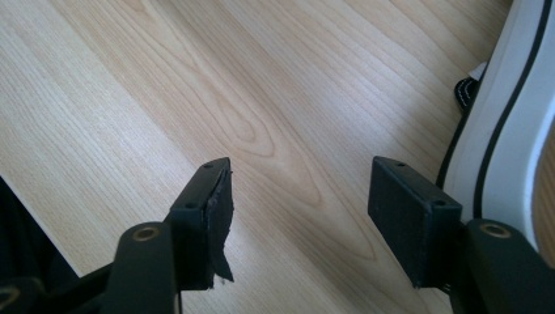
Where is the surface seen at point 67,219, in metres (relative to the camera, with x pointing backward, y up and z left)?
(-0.151, -0.033, 0.112)

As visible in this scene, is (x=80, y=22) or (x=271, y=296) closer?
(x=271, y=296)

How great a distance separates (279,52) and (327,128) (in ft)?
0.174

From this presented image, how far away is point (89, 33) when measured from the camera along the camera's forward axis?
0.168m

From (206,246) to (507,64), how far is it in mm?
122

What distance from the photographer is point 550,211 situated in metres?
0.147

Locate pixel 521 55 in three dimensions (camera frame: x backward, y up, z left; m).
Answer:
(-0.100, 0.036, -0.087)

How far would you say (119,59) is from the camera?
16.5cm

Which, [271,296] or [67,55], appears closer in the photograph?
[271,296]

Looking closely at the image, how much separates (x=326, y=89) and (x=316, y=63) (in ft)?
0.056

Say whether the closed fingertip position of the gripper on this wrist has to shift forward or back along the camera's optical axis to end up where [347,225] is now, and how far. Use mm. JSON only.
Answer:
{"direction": "forward", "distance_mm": 36}

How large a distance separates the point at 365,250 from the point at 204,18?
16.0 centimetres

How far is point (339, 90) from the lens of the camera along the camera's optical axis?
0.161m

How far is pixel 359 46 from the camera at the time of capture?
166 mm

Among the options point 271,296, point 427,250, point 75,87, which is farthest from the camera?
point 75,87

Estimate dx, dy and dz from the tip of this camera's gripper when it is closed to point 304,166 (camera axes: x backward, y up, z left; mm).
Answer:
(-41, 3, -6)

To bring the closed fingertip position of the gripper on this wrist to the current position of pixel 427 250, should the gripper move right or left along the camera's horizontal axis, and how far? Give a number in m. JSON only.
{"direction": "right", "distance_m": 0.028}

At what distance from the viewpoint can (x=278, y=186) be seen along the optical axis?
152 mm

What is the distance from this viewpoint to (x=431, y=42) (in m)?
0.166

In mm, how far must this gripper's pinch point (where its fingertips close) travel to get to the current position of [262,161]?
46

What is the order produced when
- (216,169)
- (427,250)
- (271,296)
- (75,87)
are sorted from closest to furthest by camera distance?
1. (427,250)
2. (216,169)
3. (271,296)
4. (75,87)

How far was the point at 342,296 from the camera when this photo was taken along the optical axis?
5.58 inches

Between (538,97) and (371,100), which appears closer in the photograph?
(538,97)

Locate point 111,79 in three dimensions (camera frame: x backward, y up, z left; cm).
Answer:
(-16.3, 4.6, 9.5)

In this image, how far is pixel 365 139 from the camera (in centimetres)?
15.6

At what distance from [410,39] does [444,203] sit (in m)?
0.132

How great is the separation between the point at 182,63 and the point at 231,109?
0.040 meters
